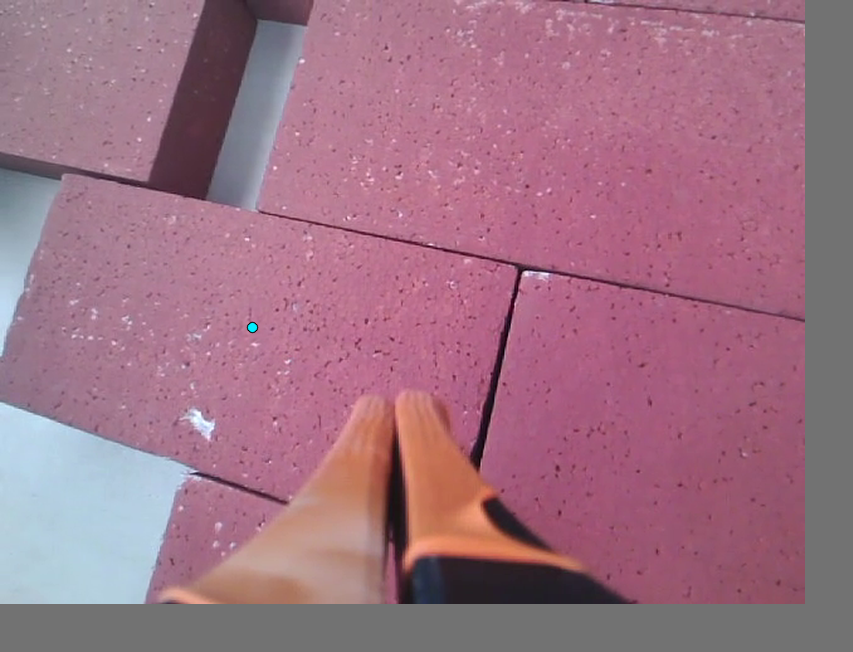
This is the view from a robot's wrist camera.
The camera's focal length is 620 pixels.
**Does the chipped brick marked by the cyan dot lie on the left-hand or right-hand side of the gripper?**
left

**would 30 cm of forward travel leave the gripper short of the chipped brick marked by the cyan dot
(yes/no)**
no

